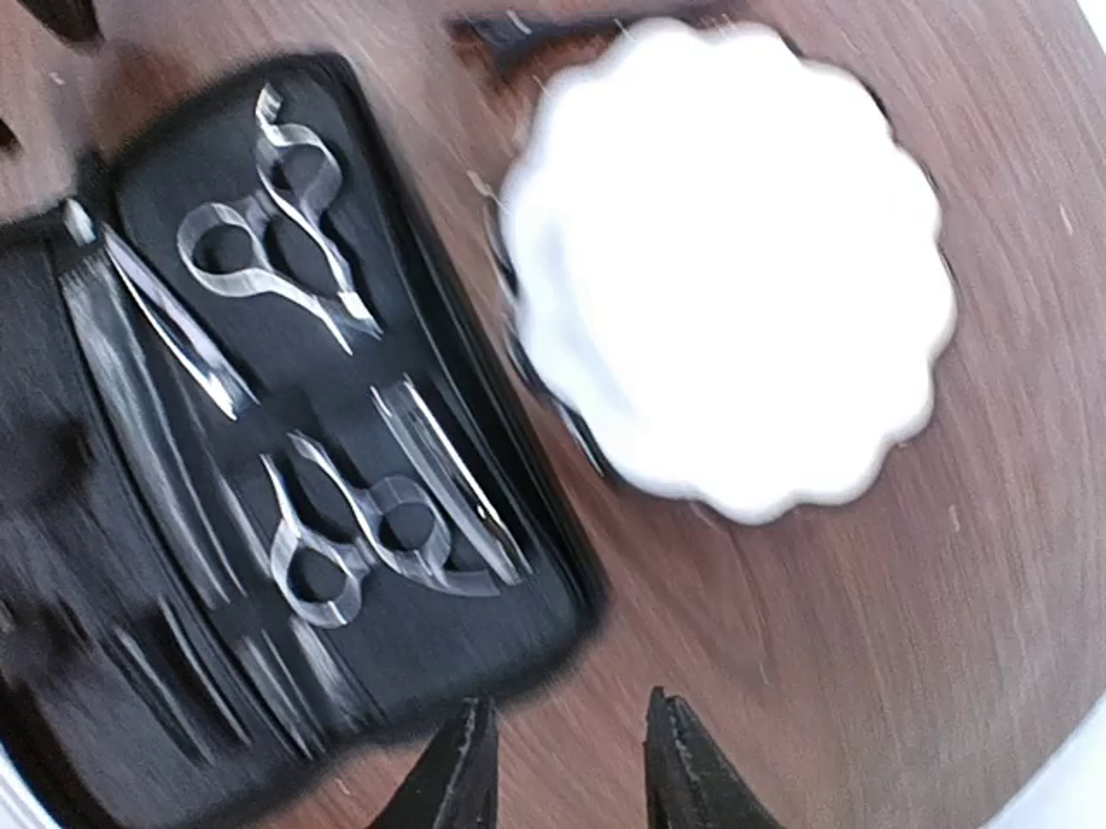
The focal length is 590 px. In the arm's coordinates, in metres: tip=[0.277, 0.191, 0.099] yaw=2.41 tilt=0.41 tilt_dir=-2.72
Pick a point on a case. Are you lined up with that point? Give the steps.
Case: pixel (170, 698)
Where the gripper would land: (523, 580)
Gap right in the image ≈ -0.118 m
Gap up in the image ≈ -0.036 m
Image right, in the arm's axes = (cos(yaw), sin(yaw)) = (cos(2.41), sin(2.41)) = (-0.744, 0.668)
Image up, in the arm's axes = (-sin(yaw), cos(yaw)) = (-0.668, -0.744)
Move = gap right × image right + gap up × image up = -0.118 × (-0.744, 0.668) + (-0.036) × (-0.668, -0.744) = (0.112, -0.052) m
Goal = tip + move = (0.277, 0.191) + (0.112, -0.052) = (0.389, 0.139) m
Length of the move = √(0.112² + (-0.052)²) = 0.123 m
Lined up (within 0.02 m)? 0.123 ≥ 0.02, so no
